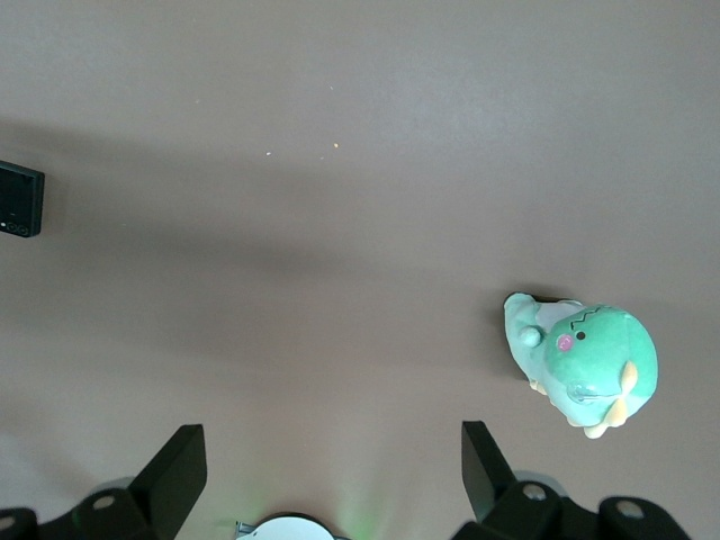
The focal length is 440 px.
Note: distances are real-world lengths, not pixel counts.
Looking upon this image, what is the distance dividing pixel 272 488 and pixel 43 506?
1.233ft

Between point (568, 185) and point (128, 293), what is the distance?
0.577m

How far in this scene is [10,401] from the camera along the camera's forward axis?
2.071 ft

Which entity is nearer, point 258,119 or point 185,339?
point 258,119

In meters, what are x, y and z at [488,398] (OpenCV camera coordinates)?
(0.178, 0.180, 0.614)

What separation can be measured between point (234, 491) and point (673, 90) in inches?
31.41

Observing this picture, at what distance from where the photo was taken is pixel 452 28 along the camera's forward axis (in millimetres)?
472

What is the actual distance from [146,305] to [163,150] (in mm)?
207

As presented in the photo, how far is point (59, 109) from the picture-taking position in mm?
506

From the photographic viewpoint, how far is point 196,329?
0.589 m

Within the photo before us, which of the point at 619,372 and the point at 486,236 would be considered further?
the point at 486,236

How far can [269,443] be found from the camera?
64.4 cm

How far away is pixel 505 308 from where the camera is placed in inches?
21.95

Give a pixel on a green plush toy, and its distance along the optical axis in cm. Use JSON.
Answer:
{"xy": [585, 365], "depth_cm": 41.1}

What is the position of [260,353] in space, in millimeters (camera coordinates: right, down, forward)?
(-141, 113, 598)

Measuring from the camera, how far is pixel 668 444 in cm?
63.2

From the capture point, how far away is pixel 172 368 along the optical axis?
1.997ft

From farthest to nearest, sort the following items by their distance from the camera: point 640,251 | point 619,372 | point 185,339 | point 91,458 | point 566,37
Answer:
point 91,458 → point 185,339 → point 640,251 → point 566,37 → point 619,372
